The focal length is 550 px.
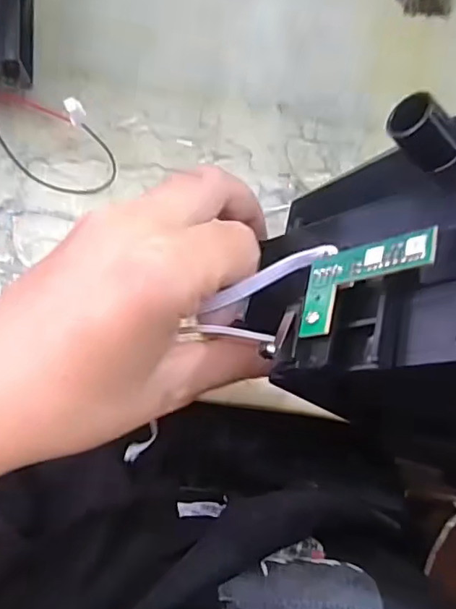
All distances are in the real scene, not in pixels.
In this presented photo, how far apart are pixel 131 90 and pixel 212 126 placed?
0.201 ft

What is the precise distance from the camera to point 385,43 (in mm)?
430

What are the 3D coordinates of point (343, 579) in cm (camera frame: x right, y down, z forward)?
(6.0, 14.4, 27.5)

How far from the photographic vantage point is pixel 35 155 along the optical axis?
385 millimetres

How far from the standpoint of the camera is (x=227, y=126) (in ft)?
1.327

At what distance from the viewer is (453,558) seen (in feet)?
2.187

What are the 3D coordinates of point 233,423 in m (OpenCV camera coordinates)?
(0.004, 0.094, 0.420)

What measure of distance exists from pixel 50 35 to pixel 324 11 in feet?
0.649

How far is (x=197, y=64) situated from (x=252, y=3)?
64mm

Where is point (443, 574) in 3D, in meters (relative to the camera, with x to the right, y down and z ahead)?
(0.270, 0.342, 0.671)

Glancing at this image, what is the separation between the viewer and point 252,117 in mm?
408

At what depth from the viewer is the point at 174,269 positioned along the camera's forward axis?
0.169 metres

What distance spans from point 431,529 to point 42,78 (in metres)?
0.528

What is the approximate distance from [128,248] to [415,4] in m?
0.380

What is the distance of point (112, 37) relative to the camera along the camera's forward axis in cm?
40.2

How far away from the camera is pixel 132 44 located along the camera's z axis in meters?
0.405

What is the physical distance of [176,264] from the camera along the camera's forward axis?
169 mm
